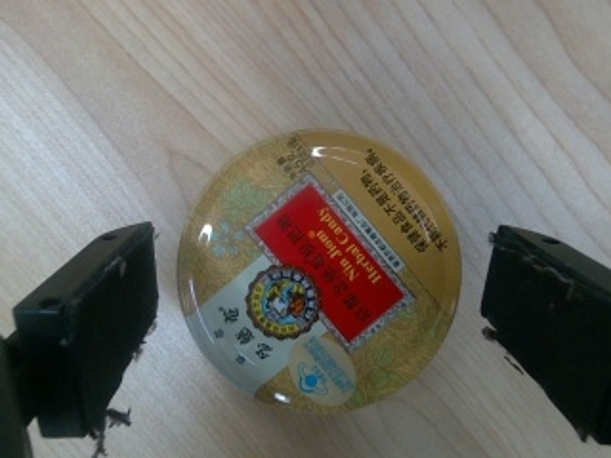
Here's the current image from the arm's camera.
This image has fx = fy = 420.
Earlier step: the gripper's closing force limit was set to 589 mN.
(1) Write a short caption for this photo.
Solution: A gripper's black fingers frame a round gold tin of herbal candy on a pale wooden surface.
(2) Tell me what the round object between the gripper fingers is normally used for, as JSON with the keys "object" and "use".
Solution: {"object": "candy tin", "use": "storing and carrying herbal candies"}
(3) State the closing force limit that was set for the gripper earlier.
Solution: The gripper's closing force limit was set to 589 mN.
(4) How much extra distance from the camera does pixel (251, 409) have compared with the tin at (317, 268)? Tell me briefly.
Solution: It's 2.3 centimeters farther away.
(5) Depth comparison between pixel (294, 83) and pixel (314, 147): which is farther? Tell me briefly.
Solution: The farther one is pixel (294, 83).
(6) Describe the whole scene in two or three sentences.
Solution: A round, glossy gold tin with a red label reading "Nin Jiom Herbal Candy" sits on a light wood-grain surface. Its printing appears upside down from this view. Two black gripper fingers are visible at the left and right edges, on either side of the tin.
(7) Along the viewing direction, how far away is pixel (147, 405)? Tell me briefly.
Solution: Maybe 12.2 centimeters.
